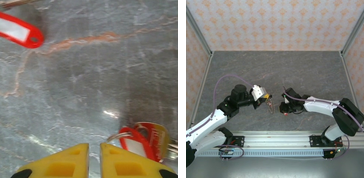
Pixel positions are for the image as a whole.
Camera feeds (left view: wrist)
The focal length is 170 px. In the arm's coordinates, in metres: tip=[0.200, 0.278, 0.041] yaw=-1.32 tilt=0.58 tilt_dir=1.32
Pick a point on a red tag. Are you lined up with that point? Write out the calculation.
Red tag: at (141, 142)
Where the gripper would land: (113, 132)
Gap right in the image ≈ 0.021 m
Gap up in the image ≈ 0.001 m
Image right, in the arm's axes = (cos(yaw), sin(yaw)) = (cos(-1.32), sin(-1.32)) = (0.248, -0.969)
Image up, in the arm's axes = (-sin(yaw), cos(yaw)) = (0.969, 0.248)
Move = gap right × image right + gap up × image up = 0.021 × (0.248, -0.969) + 0.001 × (0.969, 0.248) = (0.006, -0.020) m
Target = tip + move = (0.200, 0.278) + (0.006, -0.020) = (0.206, 0.258) m
Distance to move = √(0.006² + (-0.020)²) = 0.021 m
Lined up (within 0.02 m)? 0.021 ≥ 0.02, so no
